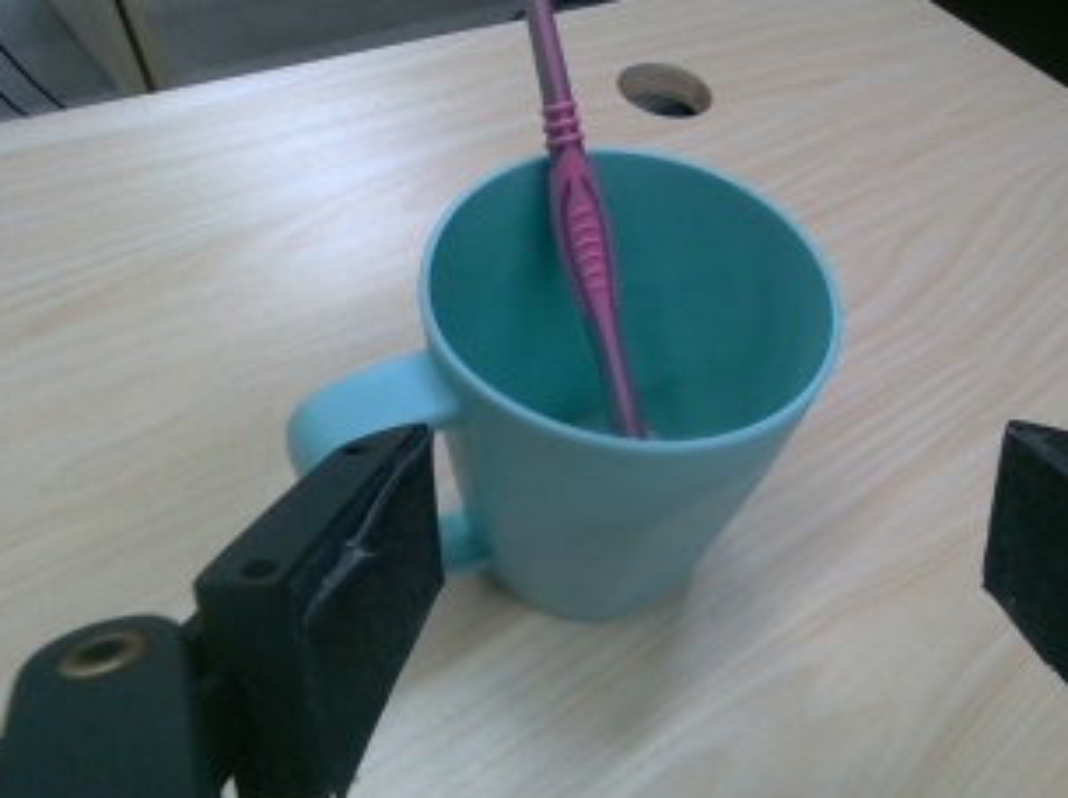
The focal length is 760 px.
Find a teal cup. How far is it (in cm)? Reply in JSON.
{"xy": [597, 512], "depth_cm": 15.0}
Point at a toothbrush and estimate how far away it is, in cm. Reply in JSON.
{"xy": [583, 229], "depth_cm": 17.6}
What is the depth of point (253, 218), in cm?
28.7
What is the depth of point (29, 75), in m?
1.260
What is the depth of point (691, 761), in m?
0.199
